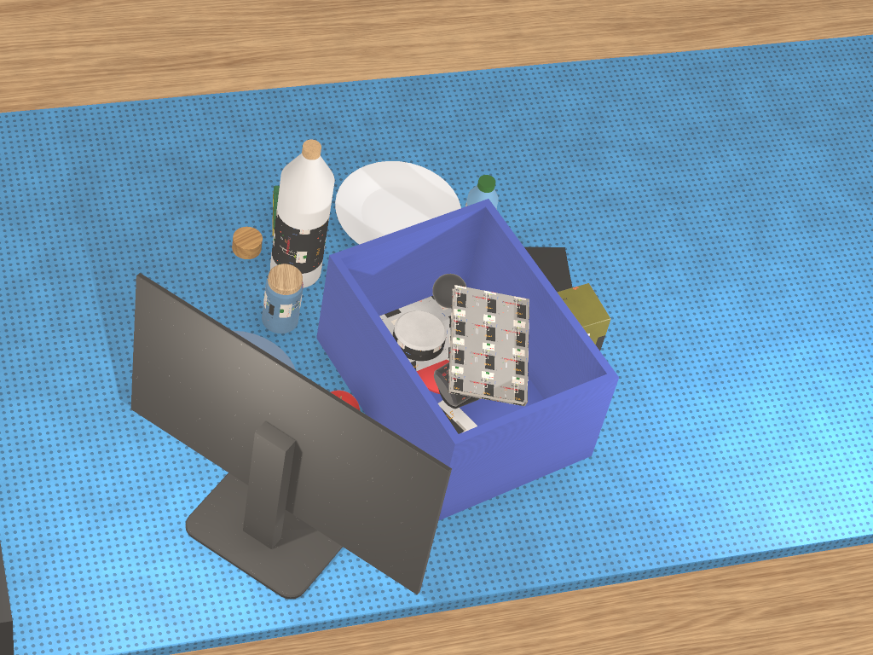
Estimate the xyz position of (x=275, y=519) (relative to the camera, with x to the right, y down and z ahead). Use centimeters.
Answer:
(-24.3, 29.1, 318.3)

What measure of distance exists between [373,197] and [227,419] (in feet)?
2.395

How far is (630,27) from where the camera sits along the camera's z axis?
5.443 metres

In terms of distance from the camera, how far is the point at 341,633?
13.935 feet

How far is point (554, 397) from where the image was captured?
10.631 feet

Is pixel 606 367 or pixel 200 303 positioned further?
pixel 200 303

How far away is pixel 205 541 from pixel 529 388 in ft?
2.044

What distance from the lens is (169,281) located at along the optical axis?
11.657ft

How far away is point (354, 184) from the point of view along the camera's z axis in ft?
12.218

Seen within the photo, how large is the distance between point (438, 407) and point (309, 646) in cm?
117.3

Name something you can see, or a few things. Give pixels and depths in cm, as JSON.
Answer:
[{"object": "can", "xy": [420, 335], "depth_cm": 336.0}, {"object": "book", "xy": [488, 345], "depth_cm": 331.9}]

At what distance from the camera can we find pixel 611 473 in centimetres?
343.8

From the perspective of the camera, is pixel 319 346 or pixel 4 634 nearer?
pixel 4 634

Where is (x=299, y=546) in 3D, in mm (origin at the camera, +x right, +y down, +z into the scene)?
(-212, 339, 3261)

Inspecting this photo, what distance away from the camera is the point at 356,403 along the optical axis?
133.38 inches

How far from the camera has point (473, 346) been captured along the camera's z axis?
331.0cm

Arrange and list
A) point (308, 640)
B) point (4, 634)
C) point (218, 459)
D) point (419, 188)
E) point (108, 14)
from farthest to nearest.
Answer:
point (108, 14) → point (308, 640) → point (419, 188) → point (218, 459) → point (4, 634)

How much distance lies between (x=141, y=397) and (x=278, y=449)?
0.987ft
